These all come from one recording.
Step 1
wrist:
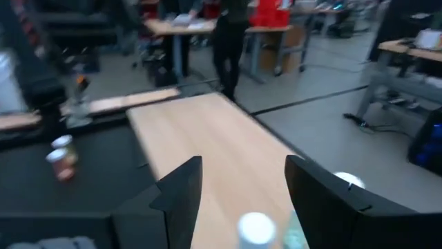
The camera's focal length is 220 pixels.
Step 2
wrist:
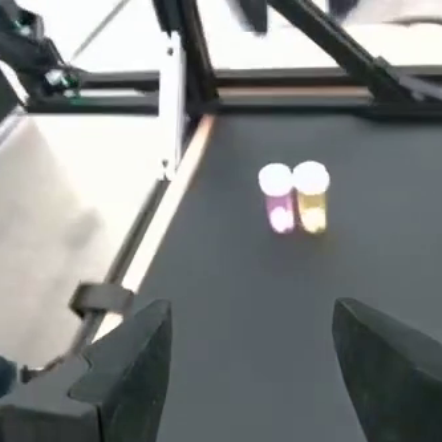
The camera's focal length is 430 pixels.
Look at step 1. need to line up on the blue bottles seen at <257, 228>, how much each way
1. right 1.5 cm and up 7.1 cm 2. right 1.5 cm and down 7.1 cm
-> 2
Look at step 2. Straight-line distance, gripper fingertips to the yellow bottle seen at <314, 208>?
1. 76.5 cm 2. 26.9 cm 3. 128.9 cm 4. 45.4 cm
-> 2
